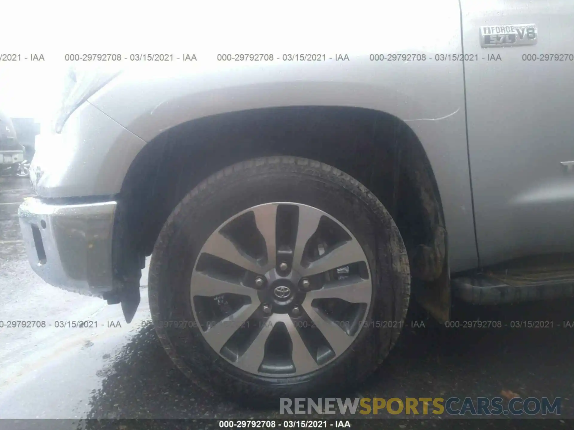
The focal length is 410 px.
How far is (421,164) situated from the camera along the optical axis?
1.68 metres

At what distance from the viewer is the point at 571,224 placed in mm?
1700

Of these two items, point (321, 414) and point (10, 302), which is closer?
point (321, 414)

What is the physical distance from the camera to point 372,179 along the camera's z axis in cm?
192

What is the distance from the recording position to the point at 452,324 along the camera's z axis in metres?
2.39

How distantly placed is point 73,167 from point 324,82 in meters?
0.98

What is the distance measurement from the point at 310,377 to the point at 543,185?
121 cm

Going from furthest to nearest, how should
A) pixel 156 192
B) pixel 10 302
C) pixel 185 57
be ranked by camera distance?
pixel 10 302 > pixel 156 192 > pixel 185 57

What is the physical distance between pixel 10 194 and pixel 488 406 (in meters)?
8.63

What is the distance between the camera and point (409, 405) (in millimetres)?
1754

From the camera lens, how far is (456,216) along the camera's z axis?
1.67 metres

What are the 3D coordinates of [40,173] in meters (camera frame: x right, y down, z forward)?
(-0.99, -0.17, 1.67)

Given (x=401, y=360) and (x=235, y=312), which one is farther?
(x=401, y=360)

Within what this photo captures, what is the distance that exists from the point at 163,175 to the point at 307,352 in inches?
38.4

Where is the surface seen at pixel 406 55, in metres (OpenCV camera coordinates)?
(0.45, -0.60, 1.55)

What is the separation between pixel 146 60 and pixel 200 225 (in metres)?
0.64

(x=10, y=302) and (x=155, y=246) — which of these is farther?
(x=10, y=302)

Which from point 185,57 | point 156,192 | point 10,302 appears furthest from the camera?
point 10,302

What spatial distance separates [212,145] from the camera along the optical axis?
180 centimetres

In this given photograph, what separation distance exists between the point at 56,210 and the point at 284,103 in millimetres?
940

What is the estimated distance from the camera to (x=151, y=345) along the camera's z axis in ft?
7.50

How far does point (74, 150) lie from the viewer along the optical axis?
1537 millimetres

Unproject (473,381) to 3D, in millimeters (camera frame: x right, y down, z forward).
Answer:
(856, 765, 1905)
